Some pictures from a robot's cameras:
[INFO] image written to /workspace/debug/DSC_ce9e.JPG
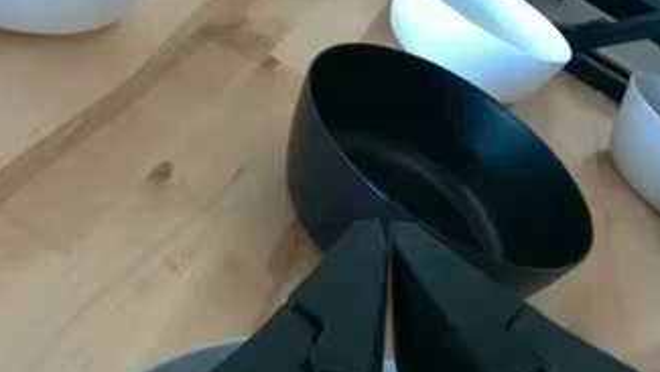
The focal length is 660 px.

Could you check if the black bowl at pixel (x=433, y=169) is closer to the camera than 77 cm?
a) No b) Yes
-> b)
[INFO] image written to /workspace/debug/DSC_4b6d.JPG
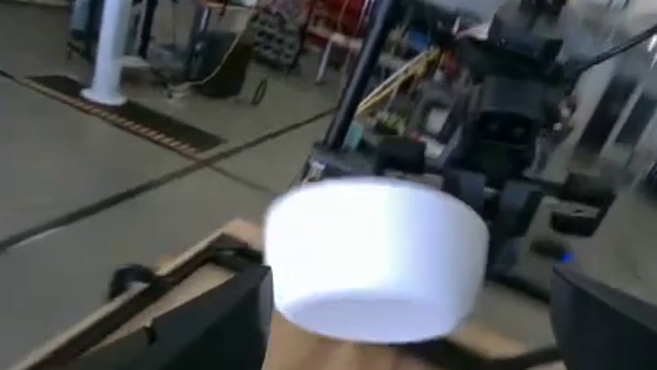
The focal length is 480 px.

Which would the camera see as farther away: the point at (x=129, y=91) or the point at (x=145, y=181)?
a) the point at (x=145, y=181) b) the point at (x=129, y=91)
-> b)
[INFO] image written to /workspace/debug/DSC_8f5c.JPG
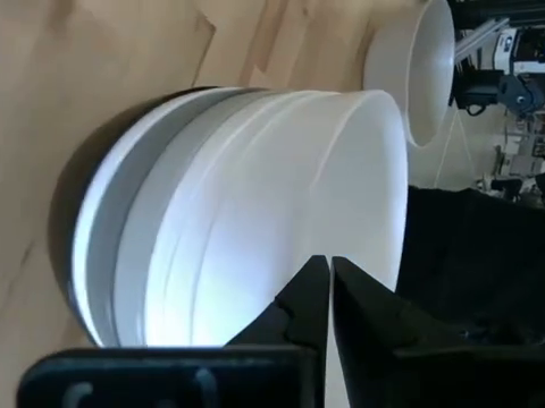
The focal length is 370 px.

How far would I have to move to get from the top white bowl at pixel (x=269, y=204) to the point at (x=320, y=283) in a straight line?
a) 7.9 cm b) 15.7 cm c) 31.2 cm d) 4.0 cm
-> d)
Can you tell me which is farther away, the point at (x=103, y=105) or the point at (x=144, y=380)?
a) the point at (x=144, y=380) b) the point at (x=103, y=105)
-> b)
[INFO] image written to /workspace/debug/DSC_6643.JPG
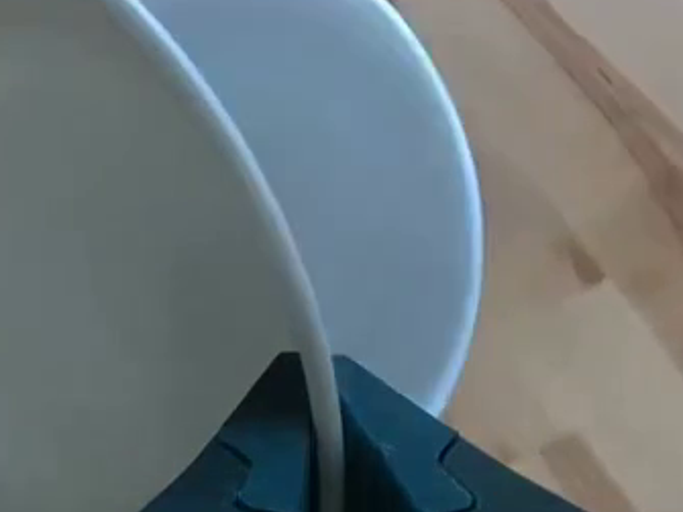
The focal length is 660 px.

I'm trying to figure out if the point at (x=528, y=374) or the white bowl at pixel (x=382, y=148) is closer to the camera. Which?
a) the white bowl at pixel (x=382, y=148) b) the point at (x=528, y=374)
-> a)
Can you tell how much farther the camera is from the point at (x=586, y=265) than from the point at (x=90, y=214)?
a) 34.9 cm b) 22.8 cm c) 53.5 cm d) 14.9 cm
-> d)
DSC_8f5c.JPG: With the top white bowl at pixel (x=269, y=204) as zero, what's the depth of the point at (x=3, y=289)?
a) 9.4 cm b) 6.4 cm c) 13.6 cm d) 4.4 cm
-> b)
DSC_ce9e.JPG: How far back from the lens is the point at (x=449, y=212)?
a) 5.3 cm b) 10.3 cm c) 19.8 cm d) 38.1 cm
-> d)
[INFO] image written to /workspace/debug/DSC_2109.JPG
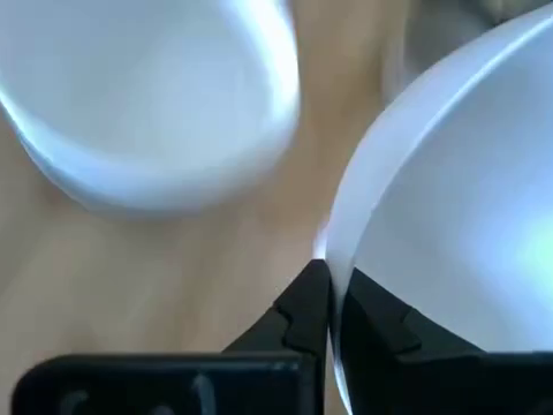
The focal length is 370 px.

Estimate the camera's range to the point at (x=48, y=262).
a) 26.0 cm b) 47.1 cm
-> a)
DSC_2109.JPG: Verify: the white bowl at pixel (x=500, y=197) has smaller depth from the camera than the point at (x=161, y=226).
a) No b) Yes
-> b)
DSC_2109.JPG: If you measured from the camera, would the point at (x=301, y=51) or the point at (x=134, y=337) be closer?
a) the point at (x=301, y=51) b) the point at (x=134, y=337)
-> b)
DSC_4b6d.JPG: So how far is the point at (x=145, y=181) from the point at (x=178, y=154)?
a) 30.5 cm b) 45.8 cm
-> b)
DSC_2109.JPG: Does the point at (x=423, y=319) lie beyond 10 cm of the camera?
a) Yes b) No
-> b)
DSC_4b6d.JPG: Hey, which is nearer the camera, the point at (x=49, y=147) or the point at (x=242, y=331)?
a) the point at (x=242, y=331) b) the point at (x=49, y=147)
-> a)
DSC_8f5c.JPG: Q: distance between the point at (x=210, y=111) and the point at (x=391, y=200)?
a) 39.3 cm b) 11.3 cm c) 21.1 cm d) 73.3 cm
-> b)
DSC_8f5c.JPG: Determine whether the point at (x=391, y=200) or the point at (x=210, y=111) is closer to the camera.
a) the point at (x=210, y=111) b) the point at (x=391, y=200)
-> a)
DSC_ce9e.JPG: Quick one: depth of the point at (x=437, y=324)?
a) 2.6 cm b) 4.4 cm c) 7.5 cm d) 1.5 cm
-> c)
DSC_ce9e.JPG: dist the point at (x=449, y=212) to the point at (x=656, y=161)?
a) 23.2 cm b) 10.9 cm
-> a)
